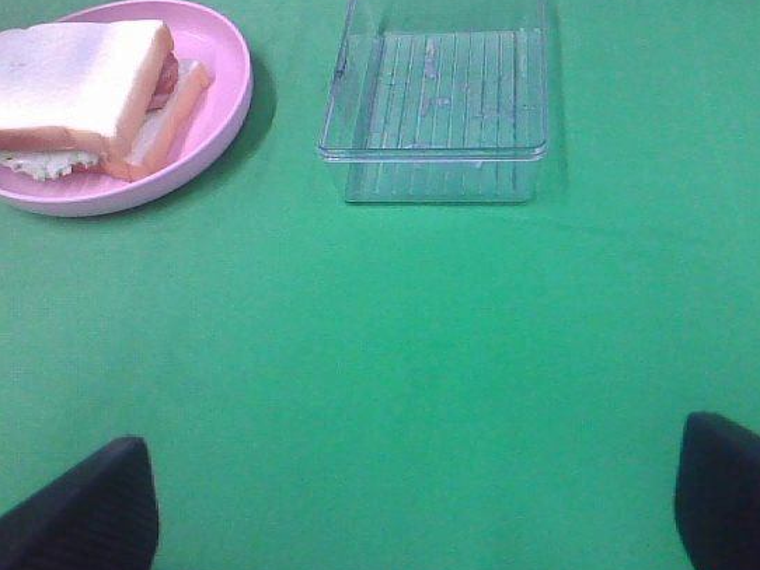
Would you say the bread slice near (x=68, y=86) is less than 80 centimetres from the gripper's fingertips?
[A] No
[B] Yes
B
